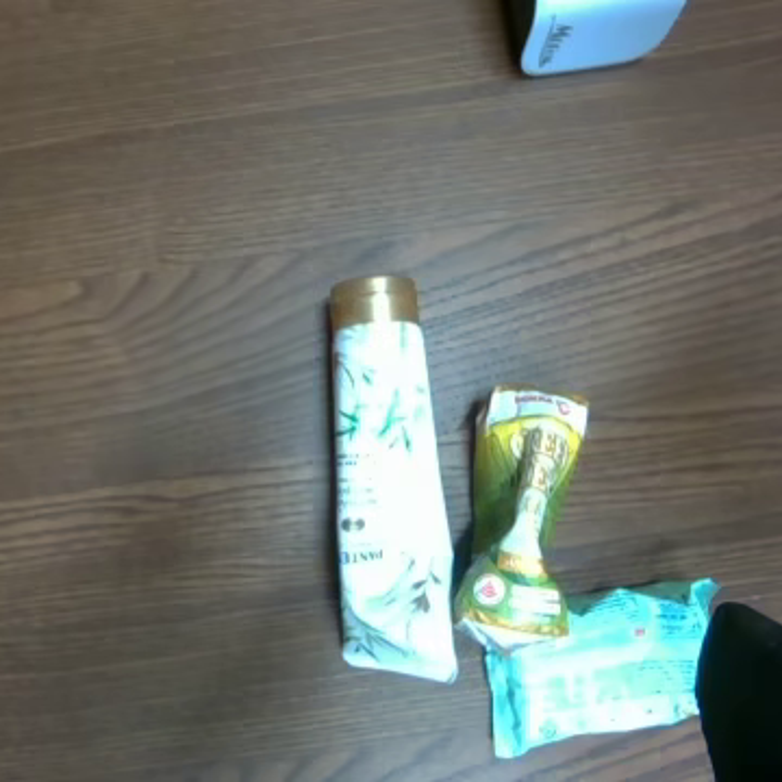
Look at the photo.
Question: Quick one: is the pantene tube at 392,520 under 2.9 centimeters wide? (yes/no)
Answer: no

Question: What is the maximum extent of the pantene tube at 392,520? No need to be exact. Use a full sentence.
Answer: In the real world, the longest dimension of the pantene tube at 392,520 is about 20 centimeters.

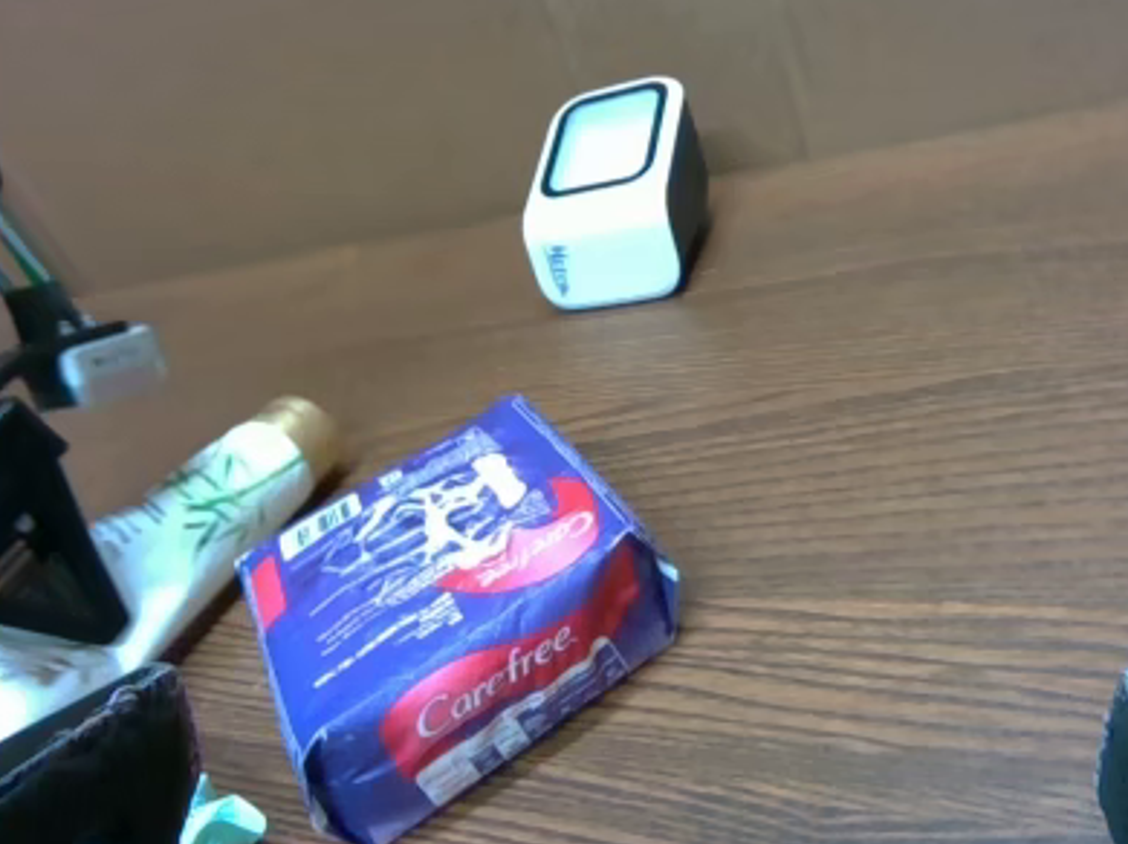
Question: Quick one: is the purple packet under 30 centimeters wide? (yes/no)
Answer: yes

